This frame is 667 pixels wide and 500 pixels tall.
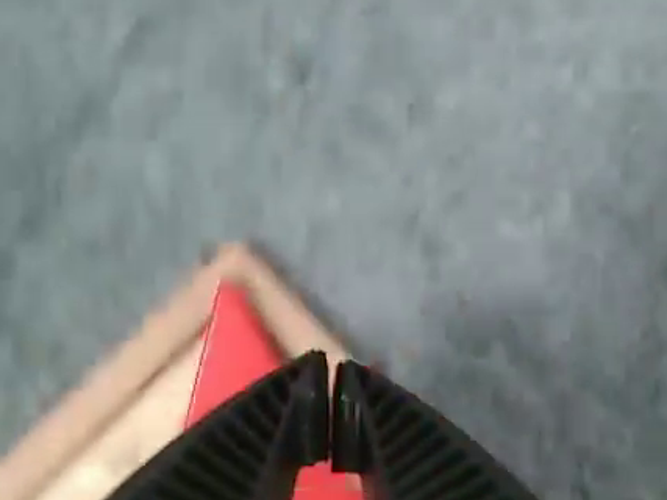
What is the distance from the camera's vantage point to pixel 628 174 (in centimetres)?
20.3

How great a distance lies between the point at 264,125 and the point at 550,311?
95mm

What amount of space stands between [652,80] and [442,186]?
7.1 cm

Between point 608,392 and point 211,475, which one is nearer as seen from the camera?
point 211,475

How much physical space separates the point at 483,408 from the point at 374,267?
4.8 centimetres

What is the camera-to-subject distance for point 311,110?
19.9 cm

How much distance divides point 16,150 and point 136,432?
80mm

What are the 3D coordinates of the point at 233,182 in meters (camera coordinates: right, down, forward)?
(-0.027, -0.018, 0.194)

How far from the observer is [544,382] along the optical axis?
0.634 feet

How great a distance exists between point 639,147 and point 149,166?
0.139 m

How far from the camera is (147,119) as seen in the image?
19.5 cm

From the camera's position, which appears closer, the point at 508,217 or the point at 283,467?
the point at 283,467

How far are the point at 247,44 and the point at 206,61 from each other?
12mm

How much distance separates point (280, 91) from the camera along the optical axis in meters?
0.199

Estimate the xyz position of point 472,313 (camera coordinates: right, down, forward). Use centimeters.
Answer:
(3.8, 1.7, 19.4)

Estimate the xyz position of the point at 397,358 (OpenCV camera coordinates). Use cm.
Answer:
(1.7, 2.9, 19.1)

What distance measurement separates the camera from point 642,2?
210 millimetres

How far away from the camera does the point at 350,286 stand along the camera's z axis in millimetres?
193

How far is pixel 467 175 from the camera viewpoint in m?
0.199

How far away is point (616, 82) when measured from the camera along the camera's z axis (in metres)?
0.206

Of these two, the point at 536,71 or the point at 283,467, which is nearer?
the point at 283,467
